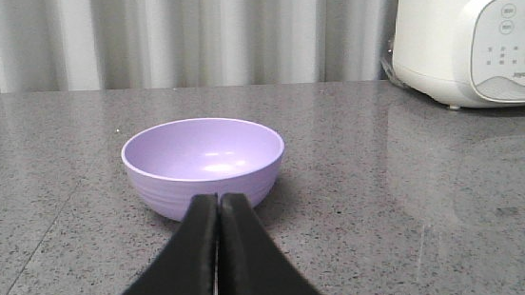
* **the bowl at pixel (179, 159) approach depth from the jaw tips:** 288 millimetres.
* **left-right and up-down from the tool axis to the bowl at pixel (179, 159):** Left by 35 millimetres, then down by 128 millimetres.
